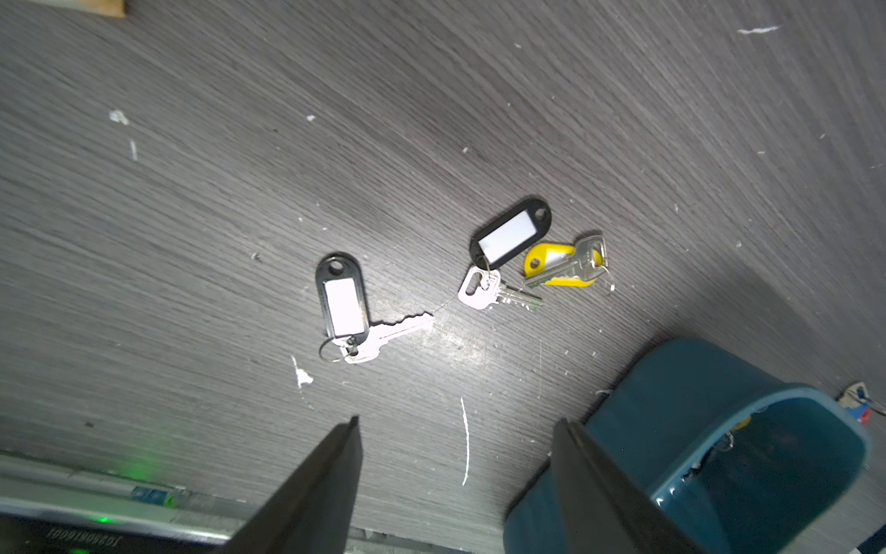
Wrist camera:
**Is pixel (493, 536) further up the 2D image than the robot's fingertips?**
no

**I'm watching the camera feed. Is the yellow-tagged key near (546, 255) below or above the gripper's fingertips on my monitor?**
above

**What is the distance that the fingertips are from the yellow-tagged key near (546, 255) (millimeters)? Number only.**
113

